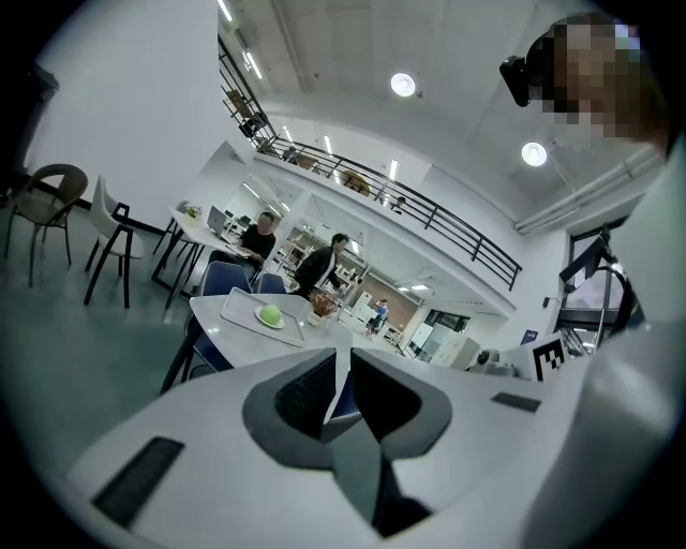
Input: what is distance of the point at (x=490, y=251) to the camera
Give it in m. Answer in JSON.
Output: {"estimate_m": 2.98}
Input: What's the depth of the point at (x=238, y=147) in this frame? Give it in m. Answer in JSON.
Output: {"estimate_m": 3.06}
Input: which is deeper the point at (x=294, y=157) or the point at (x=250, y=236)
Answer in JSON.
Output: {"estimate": "point at (x=294, y=157)"}
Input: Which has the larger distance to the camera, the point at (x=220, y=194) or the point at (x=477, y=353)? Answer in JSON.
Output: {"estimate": "point at (x=220, y=194)"}
